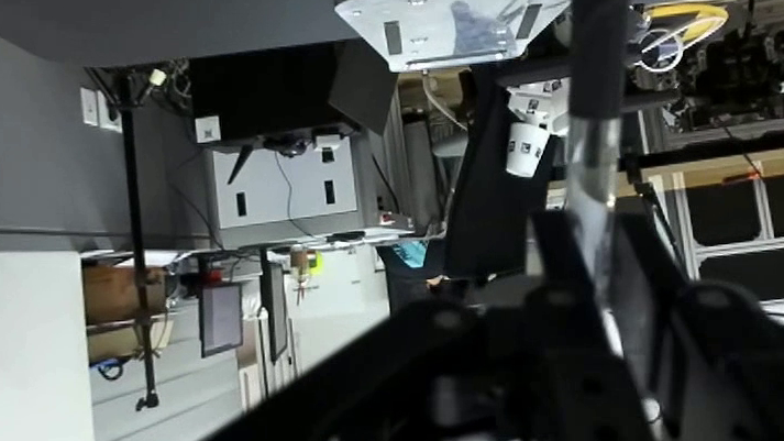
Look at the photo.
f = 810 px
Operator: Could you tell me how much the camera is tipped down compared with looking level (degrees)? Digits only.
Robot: 5
